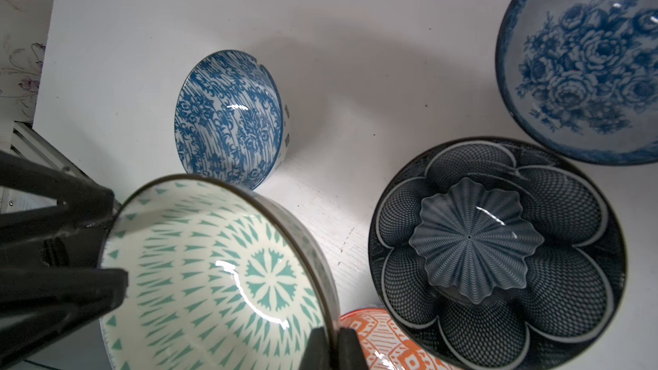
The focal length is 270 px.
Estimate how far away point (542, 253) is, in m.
0.15
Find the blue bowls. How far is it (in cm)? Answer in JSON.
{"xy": [230, 118], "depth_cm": 27.7}
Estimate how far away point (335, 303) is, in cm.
9.0
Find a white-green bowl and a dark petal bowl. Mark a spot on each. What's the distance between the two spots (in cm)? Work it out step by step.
White-green bowl: pixel (214, 292), depth ≈ 15.0 cm
Dark petal bowl: pixel (497, 255), depth ≈ 16.7 cm
Offset in the image plane ≈ 17.1 cm
Depth offset = 16.7 - 15.0 = 1.7 cm
Distance = sqrt(offset in the image plane^2 + depth offset^2) = sqrt(17.1^2 + 1.7^2) = 17.2 cm
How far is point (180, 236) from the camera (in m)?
0.13
